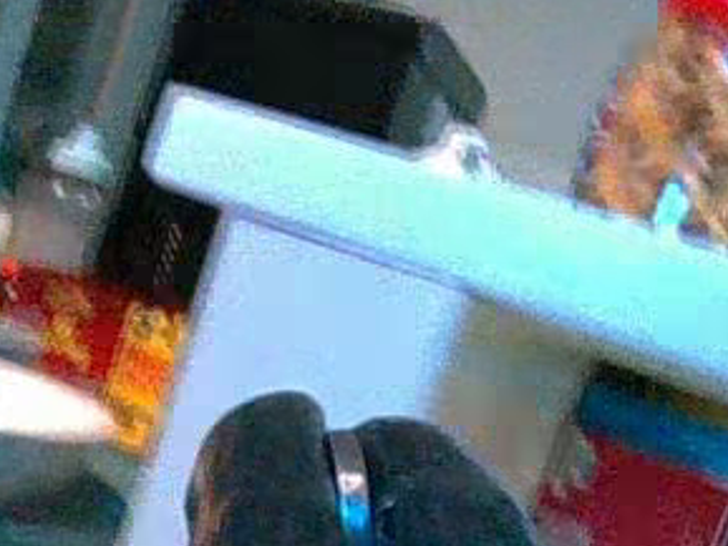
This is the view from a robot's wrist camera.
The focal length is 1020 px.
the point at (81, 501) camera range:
481 mm
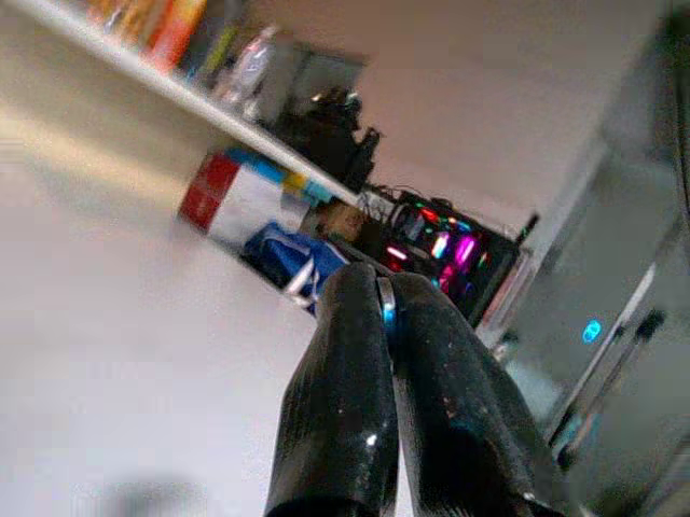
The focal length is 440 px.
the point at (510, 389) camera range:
65 mm
